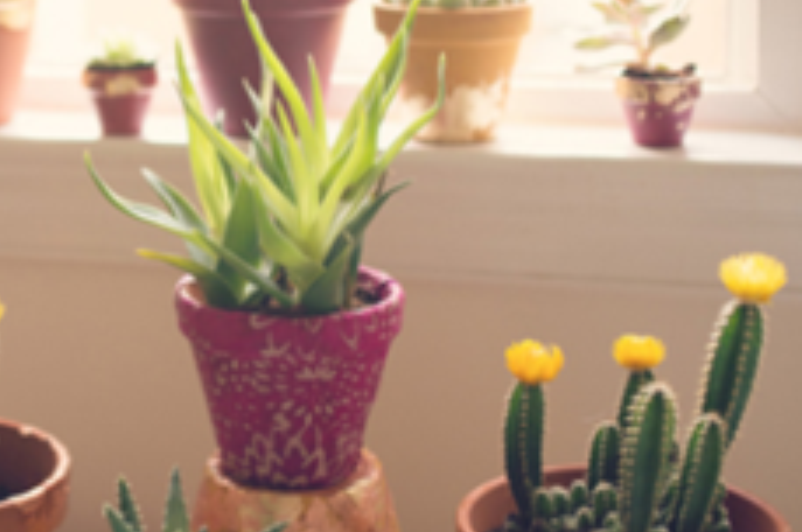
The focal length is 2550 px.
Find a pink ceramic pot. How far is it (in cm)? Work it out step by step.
Location: (292, 383)
Edge pixels: (215, 435), (401, 309)
Apparent size = sqrt((401 - 215)^2 + (435 - 309)^2) = 225 px
Physical size ≈ 10.5 cm
Distance from the camera = focal length * physical size / apparent size = 2550 * 10.5 / 225 = 119.0 cm
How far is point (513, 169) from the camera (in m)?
1.368
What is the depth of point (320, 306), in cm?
119.4
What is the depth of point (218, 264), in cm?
120.1
